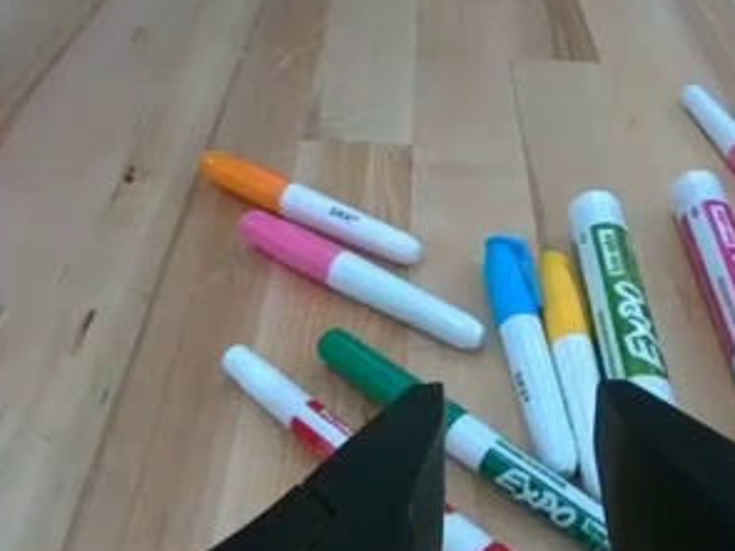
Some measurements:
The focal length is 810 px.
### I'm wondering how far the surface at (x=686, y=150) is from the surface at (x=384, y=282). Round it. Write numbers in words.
fifteen centimetres

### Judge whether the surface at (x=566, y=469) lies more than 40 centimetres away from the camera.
nope

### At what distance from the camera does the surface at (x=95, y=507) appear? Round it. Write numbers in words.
twenty centimetres

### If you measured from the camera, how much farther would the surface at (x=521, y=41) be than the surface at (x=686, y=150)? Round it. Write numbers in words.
seven centimetres

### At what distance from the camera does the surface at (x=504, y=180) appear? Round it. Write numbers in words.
thirty centimetres

